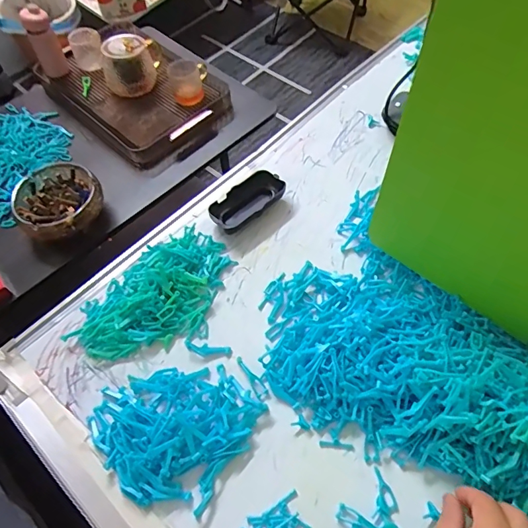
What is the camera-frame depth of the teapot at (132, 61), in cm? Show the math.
Opposite edges: (128, 33), (128, 98)
Real span parallel to the image plane ≈ 12.9 cm
Span in pixels = 98 − 33 = 65 px
Focal length ≈ 440 px
Distance from the camera = focal length × real span ÷ span in pixels = 440 × 12.9 ÷ 65 = 87.3 cm
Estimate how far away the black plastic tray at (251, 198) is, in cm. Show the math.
Opposite edges: (216, 224), (278, 176)
Real span parallel to the image plane ≈ 10.8 cm
Span in pixels = √((278 − 216)² + (224 − 176)²) = 78 px
Distance from the camera = focal length × real span ÷ span in pixels = 440 × 10.8 ÷ 78 = 60.9 cm
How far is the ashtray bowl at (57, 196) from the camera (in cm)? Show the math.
Opposite edges: (10, 201), (104, 201)
Real span parallel to the image plane ≈ 15.8 cm
Span in pixels = 104 − 10 = 94 px
Distance from the camera = focal length × real span ÷ span in pixels = 440 × 15.8 ÷ 94 = 74.0 cm
